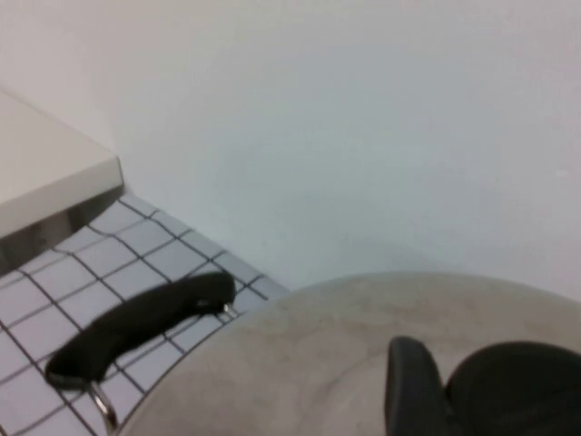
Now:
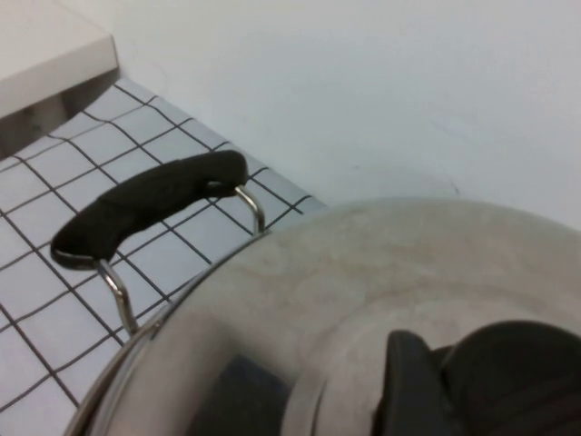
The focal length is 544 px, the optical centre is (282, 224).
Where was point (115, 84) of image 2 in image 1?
[120, 199]
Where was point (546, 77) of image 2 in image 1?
[512, 194]
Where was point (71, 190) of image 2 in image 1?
[72, 303]
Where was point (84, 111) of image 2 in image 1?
[89, 225]
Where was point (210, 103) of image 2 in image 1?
[208, 215]
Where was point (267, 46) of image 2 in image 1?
[260, 166]
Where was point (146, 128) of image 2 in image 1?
[147, 240]
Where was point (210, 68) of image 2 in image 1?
[208, 185]
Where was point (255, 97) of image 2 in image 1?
[250, 210]
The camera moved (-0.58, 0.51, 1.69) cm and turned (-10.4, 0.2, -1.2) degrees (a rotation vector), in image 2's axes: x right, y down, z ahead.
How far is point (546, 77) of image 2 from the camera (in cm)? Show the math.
In image 1: (512, 194)
Lens distortion: small
Corrected for the turn = (512, 194) rotated by (10.4, -0.2, 1.2) degrees = (517, 98)
Parallax in x = 517 − 546 = -29 px
Pixels from centre = 517 − 282 = 235 px
Depth = (focal length × move right − pixels from centre × move ahead) / parallax = (544 × (-0.58) − 235 × 1.69) / (-29) = (-315.52 − 397.15) / (-29) = -712.67 / (-29) = 24.6 cm
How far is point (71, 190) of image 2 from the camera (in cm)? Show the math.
In image 1: (72, 303)
Lens distortion: small
Corrected for the turn = (72, 303) rotated by (10.4, -0.2, 1.2) degrees = (71, 199)
Parallax in y = 199 − 190 = 9 px, too small to triangulate
Estimated depth ≈ 42.5 cm
